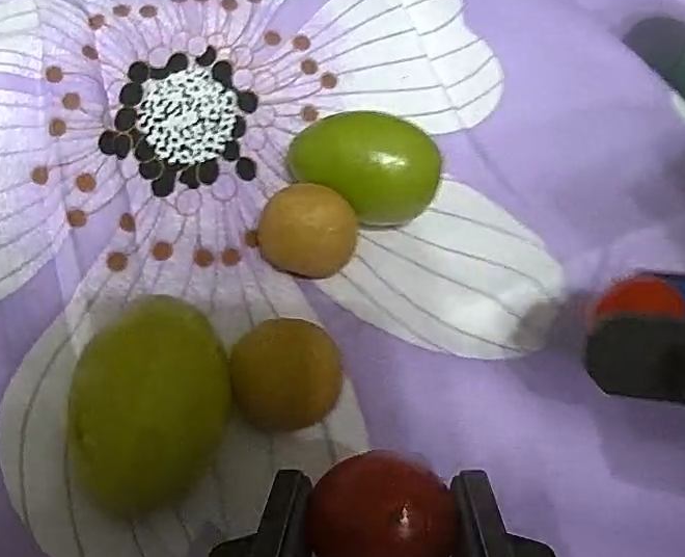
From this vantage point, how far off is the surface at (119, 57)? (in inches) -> 7 inches
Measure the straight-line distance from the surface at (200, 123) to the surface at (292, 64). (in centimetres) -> 4 centimetres
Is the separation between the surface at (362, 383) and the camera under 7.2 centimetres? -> No
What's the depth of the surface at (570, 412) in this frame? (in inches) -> 7 inches
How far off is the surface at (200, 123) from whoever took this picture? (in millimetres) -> 188 millimetres
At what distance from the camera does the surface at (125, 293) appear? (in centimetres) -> 16 centimetres
